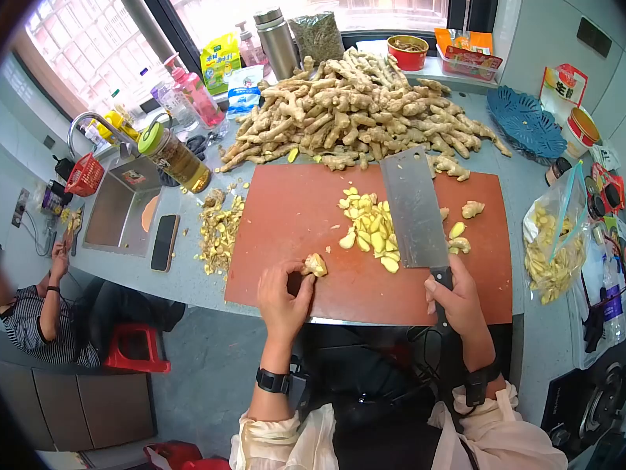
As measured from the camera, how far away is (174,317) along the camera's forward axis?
1.304m

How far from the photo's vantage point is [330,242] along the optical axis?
0.421 metres

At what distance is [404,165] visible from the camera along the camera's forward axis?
0.325m

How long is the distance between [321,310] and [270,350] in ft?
0.363

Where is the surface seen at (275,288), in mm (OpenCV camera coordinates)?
(-57, 81, 353)

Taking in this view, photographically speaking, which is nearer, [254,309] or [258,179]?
[254,309]

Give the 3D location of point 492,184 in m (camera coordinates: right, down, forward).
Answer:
(0.366, -0.102, 0.382)

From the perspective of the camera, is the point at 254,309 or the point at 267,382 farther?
the point at 254,309

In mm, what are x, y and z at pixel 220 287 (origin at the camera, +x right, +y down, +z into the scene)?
(-189, 107, 457)

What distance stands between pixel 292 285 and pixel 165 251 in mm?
346

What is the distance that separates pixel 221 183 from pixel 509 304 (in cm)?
66.9

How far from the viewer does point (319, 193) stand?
1.500ft

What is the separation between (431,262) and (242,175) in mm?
442

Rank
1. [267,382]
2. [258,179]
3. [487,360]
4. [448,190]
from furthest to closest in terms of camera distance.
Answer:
[258,179] → [448,190] → [267,382] → [487,360]

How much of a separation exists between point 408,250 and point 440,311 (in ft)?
0.354

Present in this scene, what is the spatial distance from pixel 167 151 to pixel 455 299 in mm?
593

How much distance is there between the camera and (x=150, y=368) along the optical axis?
114.1 cm

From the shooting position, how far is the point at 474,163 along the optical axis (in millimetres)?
411

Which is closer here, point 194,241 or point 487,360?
point 487,360

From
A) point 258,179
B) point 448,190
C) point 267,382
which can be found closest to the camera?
point 267,382

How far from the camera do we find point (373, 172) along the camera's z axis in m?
0.448

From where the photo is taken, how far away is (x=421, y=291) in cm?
35.0

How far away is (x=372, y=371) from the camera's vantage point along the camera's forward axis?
46.4 cm
